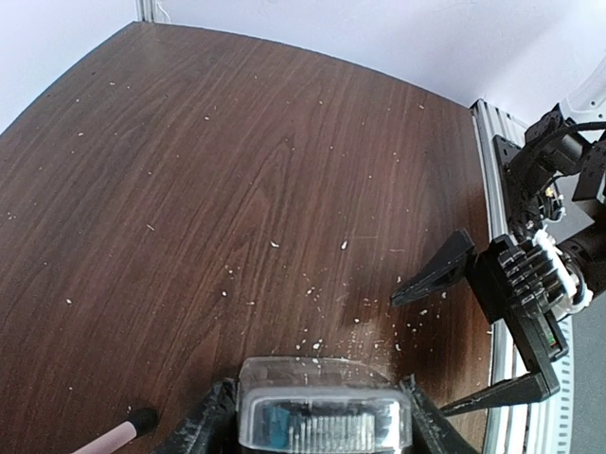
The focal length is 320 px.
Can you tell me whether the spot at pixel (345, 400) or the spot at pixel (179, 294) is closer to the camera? spot at pixel (345, 400)
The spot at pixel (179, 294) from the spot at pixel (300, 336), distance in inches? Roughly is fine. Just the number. 4
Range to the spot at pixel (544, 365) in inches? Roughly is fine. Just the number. 6
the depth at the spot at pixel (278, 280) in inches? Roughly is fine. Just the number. 11
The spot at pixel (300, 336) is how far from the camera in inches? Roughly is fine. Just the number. 10
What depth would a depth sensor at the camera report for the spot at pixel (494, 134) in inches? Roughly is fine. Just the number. 19
